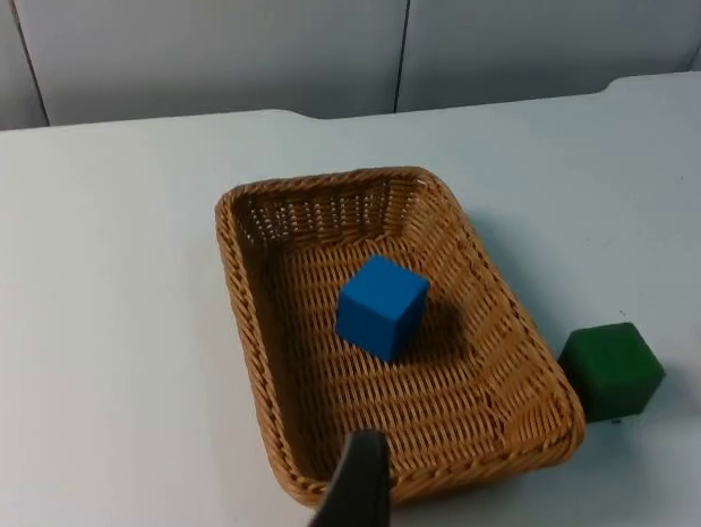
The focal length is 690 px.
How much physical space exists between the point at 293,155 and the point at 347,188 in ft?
0.47

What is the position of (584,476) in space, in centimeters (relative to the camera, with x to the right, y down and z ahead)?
(16.1, 14.6, 47.8)

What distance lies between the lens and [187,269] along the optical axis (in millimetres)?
595

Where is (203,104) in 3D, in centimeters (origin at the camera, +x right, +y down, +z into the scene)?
(-17.0, -18.3, 81.2)

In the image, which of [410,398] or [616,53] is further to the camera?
[616,53]

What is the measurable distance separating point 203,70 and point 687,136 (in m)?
0.55

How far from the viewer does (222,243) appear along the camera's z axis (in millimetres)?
532

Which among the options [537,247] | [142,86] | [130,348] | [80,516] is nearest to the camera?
[80,516]

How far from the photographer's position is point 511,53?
0.85 metres

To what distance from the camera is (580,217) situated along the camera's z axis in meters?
0.68

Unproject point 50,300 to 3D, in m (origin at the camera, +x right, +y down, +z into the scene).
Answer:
(-0.240, 0.030, 0.560)

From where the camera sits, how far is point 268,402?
16.93 inches

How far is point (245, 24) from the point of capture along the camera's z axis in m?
0.76

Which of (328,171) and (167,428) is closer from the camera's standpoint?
(167,428)

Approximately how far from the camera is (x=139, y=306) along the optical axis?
56.1 centimetres

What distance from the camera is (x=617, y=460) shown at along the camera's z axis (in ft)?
1.60

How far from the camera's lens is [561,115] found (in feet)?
2.66

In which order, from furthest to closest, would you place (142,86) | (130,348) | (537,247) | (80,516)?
(142,86), (537,247), (130,348), (80,516)

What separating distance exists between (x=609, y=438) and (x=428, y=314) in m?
0.16

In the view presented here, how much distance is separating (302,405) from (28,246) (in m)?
0.29

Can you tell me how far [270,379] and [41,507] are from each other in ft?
0.54

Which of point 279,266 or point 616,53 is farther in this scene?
point 616,53

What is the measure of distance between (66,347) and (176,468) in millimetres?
139
